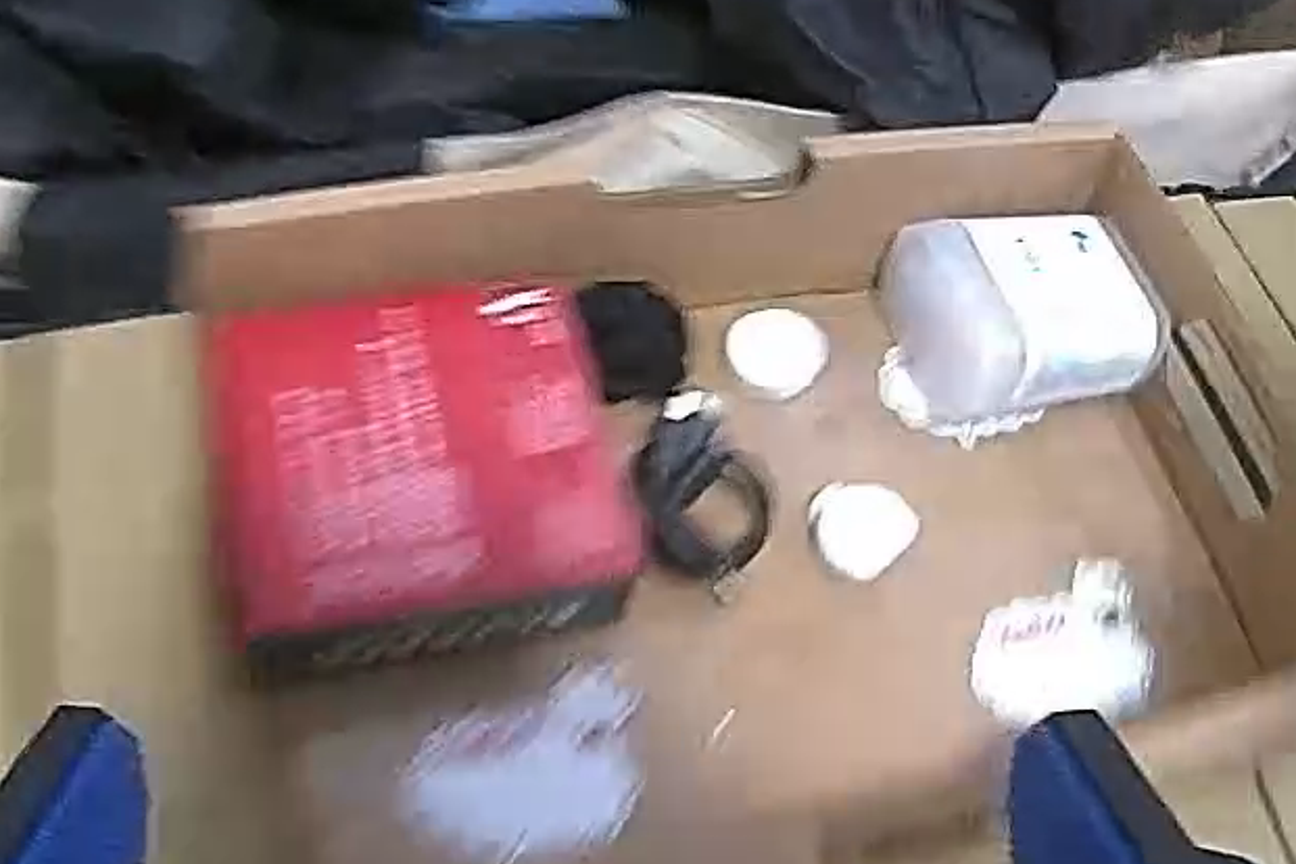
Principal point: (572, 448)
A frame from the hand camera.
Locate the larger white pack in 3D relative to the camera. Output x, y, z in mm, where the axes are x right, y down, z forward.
140, -21, 382
